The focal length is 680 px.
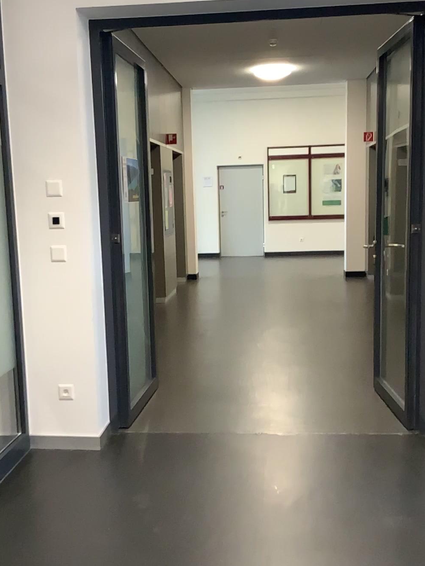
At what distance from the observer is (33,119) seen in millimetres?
3748

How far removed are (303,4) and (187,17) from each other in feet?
2.06

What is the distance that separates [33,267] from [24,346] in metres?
0.47

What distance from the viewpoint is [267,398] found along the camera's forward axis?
473cm

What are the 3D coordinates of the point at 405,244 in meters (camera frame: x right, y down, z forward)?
(1.16, -0.23, 4.13)

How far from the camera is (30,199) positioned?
12.5ft

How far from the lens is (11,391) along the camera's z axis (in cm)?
399

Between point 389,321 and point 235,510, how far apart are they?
75.3 inches

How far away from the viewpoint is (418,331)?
13.0 feet

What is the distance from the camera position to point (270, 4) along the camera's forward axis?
11.7 feet

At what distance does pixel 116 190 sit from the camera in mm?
4002

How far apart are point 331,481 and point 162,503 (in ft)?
2.82

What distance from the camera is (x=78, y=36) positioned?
3.65 metres

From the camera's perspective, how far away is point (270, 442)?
3956mm

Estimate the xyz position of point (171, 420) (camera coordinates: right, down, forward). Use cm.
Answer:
(-26, 88, 436)

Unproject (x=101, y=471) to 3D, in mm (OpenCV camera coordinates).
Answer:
(-589, 1000, 3612)
